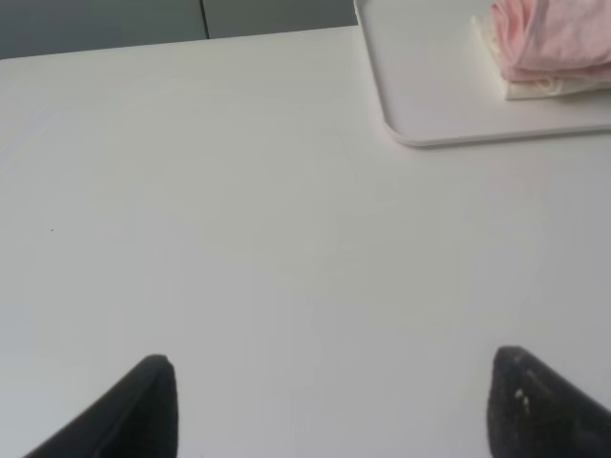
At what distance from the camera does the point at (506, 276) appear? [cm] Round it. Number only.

44

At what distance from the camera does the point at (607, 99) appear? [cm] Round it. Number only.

57

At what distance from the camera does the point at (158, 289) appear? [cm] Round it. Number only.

44

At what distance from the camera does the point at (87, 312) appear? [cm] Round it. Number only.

43

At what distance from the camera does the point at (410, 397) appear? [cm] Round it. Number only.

38

